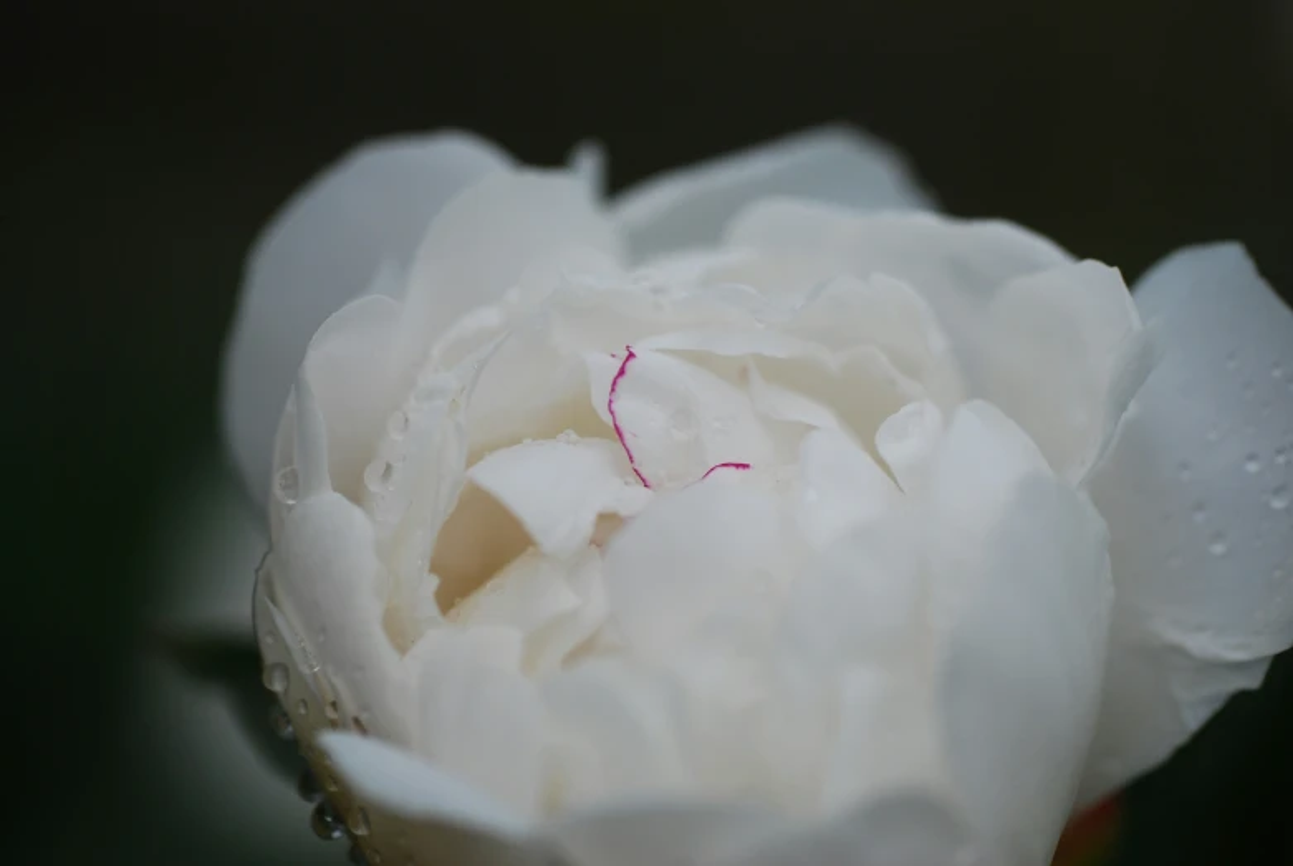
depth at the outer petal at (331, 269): 20.0 cm.
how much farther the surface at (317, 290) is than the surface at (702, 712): 4.6 cm.
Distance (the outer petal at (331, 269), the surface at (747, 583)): 6.5 cm.
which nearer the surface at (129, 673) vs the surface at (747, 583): The surface at (747, 583).
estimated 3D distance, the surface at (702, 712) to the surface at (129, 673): 11.0 cm.
